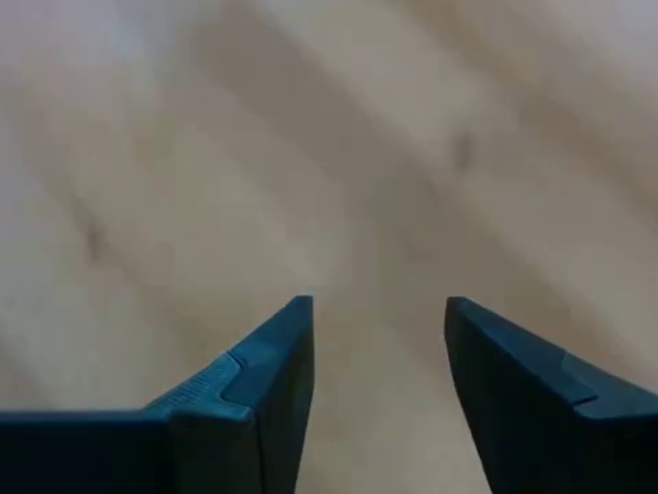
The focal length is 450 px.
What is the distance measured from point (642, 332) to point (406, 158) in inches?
3.43

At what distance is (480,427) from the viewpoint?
0.287ft

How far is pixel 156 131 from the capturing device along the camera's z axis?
150mm

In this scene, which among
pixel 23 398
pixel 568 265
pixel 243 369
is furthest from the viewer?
pixel 23 398

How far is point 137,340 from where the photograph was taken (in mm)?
147

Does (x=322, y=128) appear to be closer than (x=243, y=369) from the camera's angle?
No

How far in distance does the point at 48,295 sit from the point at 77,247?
1.9cm

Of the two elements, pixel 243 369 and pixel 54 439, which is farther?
pixel 243 369

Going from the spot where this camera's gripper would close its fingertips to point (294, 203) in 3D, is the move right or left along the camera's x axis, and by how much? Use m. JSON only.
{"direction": "left", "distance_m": 0.027}

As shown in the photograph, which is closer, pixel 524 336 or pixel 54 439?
pixel 54 439

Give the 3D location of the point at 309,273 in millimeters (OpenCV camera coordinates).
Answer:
(-6, 8, 141)

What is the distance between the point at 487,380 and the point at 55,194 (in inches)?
5.75

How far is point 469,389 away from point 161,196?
0.364 ft

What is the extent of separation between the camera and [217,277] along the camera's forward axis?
0.145m

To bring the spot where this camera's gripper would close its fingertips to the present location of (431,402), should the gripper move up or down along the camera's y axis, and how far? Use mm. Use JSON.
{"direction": "down", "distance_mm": 29}

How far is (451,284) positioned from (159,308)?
0.304ft

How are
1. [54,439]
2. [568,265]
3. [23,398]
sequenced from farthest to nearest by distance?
[23,398] > [568,265] > [54,439]

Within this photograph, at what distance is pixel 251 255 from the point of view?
14.4 cm

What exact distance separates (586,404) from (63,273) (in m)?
0.154

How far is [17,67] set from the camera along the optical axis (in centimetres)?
15.7

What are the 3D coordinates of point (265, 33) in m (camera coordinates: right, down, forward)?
(-0.021, -0.069, 0.147)

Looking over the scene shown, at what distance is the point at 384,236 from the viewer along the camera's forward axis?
0.139 m

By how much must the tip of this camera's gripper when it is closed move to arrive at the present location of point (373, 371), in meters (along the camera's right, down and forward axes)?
(-0.002, 0.020, 0.028)

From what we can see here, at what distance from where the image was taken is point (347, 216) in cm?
14.0

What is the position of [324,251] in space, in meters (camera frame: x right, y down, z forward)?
(-0.001, 0.001, 0.141)

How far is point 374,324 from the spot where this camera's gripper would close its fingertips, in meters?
0.030

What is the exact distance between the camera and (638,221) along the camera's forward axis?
0.423 ft
